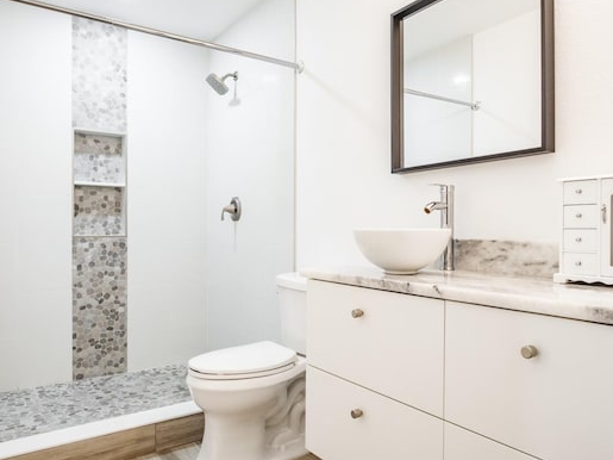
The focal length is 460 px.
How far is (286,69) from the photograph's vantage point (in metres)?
2.57

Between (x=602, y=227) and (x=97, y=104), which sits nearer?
(x=602, y=227)

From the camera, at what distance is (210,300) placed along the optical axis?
339 cm

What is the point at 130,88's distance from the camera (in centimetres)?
308

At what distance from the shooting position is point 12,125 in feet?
8.82

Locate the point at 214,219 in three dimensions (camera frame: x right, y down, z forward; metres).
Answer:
(-0.65, -0.07, 3.32)

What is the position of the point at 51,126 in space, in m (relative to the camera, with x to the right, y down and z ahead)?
(-1.54, -0.62, 2.81)

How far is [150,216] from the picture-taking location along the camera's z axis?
10.4 feet

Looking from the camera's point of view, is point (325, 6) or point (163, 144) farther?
point (163, 144)

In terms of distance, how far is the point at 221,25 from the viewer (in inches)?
122

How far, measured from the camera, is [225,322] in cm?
319

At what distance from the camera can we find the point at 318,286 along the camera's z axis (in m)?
1.53

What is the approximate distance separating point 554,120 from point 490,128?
0.22 meters

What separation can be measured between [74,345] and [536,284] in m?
2.74

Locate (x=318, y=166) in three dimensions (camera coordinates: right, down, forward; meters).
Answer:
(0.06, -0.32, 2.33)

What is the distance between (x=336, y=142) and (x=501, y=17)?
92 centimetres

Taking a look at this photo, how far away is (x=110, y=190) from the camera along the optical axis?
306 centimetres

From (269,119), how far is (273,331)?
1.23m

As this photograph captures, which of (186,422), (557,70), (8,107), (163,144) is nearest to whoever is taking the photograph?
(557,70)

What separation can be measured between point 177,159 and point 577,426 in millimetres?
2945

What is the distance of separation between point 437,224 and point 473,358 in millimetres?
712

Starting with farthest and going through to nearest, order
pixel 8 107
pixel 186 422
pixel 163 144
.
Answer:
pixel 163 144
pixel 8 107
pixel 186 422
